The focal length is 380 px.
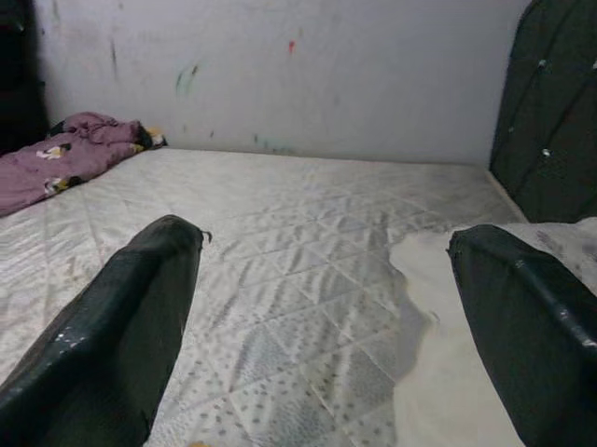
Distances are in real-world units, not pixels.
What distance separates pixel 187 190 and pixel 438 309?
84.3 centimetres

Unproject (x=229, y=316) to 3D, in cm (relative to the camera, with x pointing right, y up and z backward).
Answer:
(-10.9, -14.8, -58.7)

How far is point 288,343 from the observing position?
53.7 cm

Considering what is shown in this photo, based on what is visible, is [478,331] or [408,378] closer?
[478,331]

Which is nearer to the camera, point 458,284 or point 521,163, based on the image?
point 458,284

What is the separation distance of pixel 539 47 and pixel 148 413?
1.118m

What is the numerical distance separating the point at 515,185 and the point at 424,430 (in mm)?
846

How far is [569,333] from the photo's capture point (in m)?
0.061

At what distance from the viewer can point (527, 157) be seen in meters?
0.920

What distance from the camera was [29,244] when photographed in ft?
2.659

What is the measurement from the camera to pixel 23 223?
35.58 inches

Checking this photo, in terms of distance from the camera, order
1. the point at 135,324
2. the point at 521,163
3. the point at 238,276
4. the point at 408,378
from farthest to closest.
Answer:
1. the point at 521,163
2. the point at 238,276
3. the point at 408,378
4. the point at 135,324

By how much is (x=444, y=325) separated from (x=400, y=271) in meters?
0.158

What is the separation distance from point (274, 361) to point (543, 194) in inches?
26.93

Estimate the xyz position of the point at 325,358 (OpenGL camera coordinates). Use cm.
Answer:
(3.4, -18.7, -51.3)

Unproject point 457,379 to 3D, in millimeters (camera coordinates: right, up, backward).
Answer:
(136, -138, -328)

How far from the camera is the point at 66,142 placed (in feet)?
4.605

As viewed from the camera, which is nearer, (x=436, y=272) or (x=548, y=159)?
(x=436, y=272)

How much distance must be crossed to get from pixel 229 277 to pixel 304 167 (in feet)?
2.214

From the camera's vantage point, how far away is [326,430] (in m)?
0.420

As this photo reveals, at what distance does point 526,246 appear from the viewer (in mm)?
81

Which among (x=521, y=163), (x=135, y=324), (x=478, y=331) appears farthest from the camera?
(x=521, y=163)

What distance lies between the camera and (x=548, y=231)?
50.8cm
